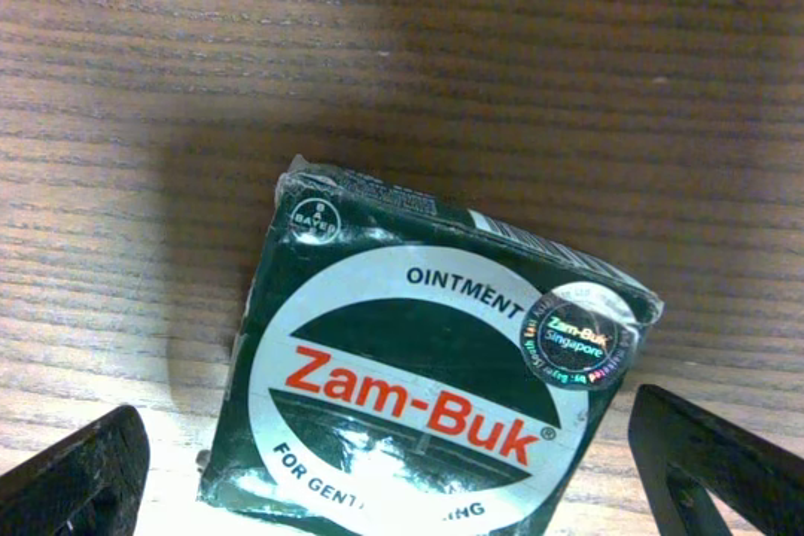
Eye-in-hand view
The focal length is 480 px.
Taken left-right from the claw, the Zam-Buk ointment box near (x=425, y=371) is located 0.9 cm to the right.
